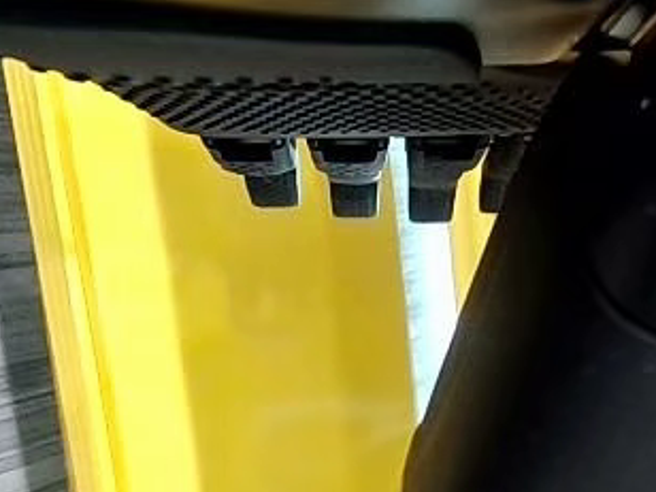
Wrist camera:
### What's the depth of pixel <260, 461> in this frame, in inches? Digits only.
27.1

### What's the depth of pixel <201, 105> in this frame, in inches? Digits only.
3.9

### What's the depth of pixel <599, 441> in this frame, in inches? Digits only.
2.7

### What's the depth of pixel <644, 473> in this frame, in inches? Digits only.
2.6

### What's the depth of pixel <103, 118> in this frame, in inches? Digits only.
23.2

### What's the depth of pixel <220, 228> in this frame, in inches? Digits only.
26.3

